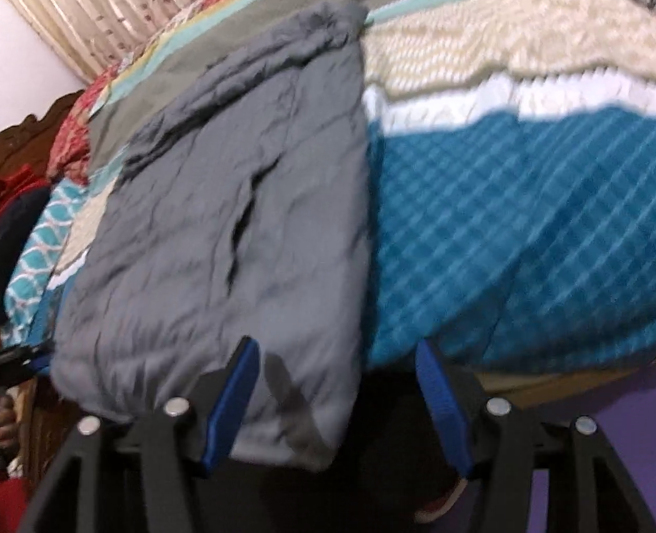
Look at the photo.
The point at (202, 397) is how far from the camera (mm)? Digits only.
79
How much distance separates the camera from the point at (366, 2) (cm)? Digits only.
45.7
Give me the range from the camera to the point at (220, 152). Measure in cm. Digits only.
29.3
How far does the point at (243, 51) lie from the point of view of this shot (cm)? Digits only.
41.9
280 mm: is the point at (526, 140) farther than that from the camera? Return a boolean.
false
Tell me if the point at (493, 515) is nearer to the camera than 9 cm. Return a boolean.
true
